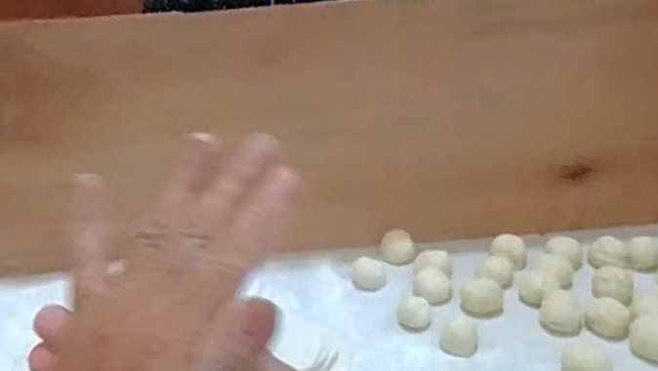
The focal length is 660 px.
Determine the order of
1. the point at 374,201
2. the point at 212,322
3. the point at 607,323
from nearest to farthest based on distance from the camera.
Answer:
the point at 212,322 < the point at 607,323 < the point at 374,201

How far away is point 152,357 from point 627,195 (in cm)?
49.8

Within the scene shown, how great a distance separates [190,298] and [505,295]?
0.346 metres

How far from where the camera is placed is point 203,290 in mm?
243

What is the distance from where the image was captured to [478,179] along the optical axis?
607mm

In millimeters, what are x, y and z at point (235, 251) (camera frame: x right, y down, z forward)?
(-35, 25, 249)

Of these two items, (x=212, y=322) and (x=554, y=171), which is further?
(x=554, y=171)

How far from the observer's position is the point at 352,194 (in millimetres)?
590

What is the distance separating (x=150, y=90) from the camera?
52.9 cm

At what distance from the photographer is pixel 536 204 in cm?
61.5

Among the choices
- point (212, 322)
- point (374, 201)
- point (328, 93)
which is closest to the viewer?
point (212, 322)

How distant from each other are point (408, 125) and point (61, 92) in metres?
0.286

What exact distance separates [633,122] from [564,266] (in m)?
0.149

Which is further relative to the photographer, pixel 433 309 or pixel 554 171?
pixel 554 171

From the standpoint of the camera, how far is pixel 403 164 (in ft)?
1.936

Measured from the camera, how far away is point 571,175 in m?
0.603

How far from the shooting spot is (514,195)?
614 mm

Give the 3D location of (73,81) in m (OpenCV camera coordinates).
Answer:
(-0.199, -0.081, 0.515)

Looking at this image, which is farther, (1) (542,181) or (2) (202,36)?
(1) (542,181)

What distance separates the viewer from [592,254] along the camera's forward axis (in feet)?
1.833

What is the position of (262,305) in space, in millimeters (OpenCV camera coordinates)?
(-23, 42, 231)

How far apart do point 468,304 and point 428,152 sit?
144mm
